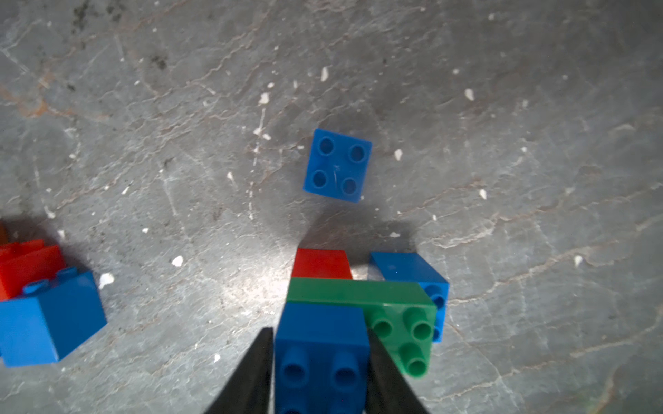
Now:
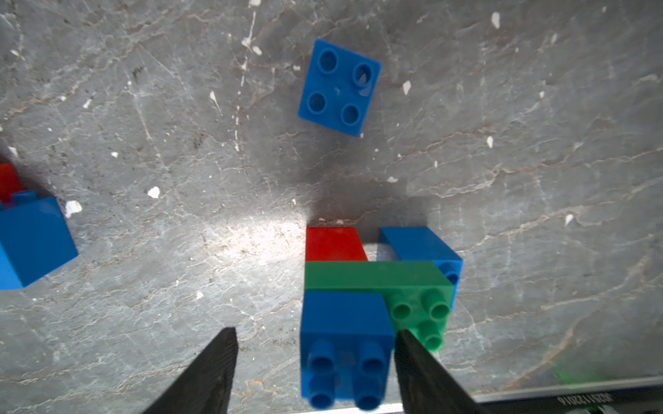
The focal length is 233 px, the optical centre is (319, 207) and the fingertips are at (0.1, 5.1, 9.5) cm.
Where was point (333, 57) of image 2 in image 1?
[330, 142]
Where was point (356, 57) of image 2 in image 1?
[350, 140]
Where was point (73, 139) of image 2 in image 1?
[111, 220]
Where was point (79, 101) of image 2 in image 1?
[119, 189]
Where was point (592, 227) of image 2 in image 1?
[604, 267]
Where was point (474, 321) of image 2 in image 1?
[499, 374]
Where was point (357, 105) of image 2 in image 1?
[354, 178]
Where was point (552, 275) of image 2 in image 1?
[574, 318]
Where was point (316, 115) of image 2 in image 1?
[319, 189]
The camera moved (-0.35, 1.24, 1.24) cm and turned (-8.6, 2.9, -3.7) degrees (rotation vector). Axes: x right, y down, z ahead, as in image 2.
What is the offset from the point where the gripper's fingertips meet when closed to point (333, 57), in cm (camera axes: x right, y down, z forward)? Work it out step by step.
Same point in image 1: (330, 142)
Lens distortion: small, but non-square pixels can throw off triangulation
Estimated depth ≈ 10.2 cm
Right of the camera ≈ 0.6 cm
Down from the camera ≈ -6.2 cm
From the fingertips = (right, down, depth) - fingertips = (0.6, -6.2, 10.2) - (0.1, 5.1, 9.5) = (0.5, -11.3, 0.7) cm
Between the fingers? no
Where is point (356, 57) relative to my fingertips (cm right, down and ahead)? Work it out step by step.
Same point in image 1: (350, 140)
Lens distortion: small, but non-square pixels can throw off triangulation
Estimated depth ≈ 10.3 cm
Right of the camera ≈ 1.6 cm
Down from the camera ≈ -6.2 cm
From the fingertips = (right, down, depth) - fingertips = (1.6, -6.2, 10.3) - (0.1, 5.1, 9.5) = (1.5, -11.3, 0.8) cm
Between the fingers? no
